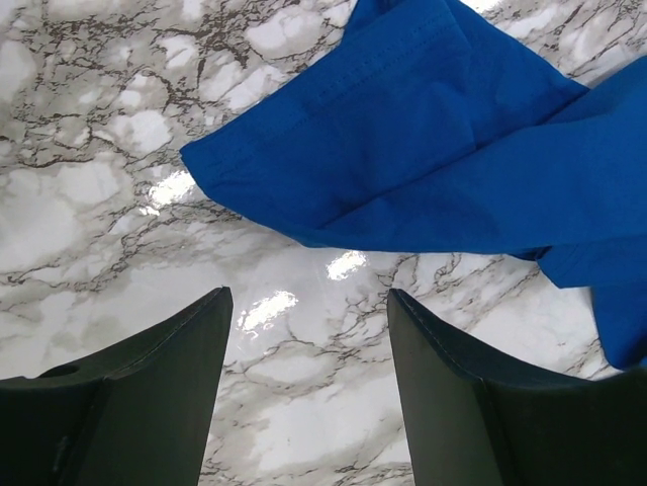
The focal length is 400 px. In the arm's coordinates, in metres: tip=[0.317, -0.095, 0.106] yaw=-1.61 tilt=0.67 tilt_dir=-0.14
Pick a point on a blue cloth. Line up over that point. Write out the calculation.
Blue cloth: at (432, 136)
Going straight down, the gripper lands at: (304, 248)
Gap right in the image ≈ 0.070 m
Gap up in the image ≈ 0.064 m
Image right, in the arm's axes = (cos(yaw), sin(yaw)) = (cos(-1.61), sin(-1.61)) = (-0.039, -0.999)
Image up, in the arm's axes = (-sin(yaw), cos(yaw)) = (0.999, -0.039)
Move = gap right · image right + gap up · image up = 0.070 · (-0.039, -0.999) + 0.064 · (0.999, -0.039) = (0.061, -0.072) m
New position = tip + move = (0.317, -0.095) + (0.061, -0.072) = (0.378, -0.167) m
Distance to move = √(0.061² + (-0.072)²) = 0.094 m
Already lined up (within 0.02 m)? 0.094 ≥ 0.02, so no
